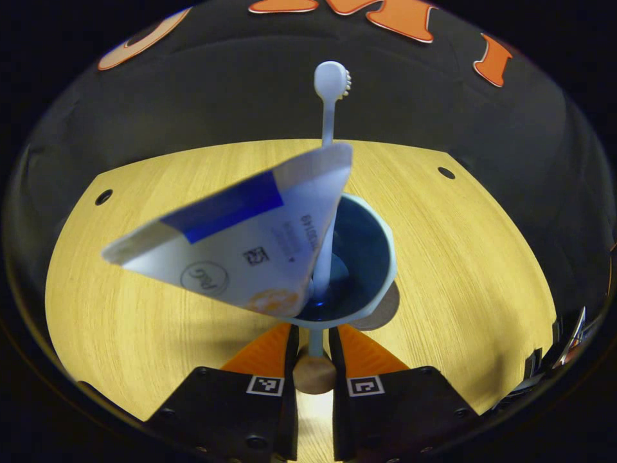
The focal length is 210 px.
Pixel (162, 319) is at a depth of 7.1 inches.
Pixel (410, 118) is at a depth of 14.7 inches.
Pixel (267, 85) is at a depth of 11.5 inches.
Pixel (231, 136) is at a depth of 15.6 inches.
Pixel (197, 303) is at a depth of 8.0 inches.
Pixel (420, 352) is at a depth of 7.2 inches.
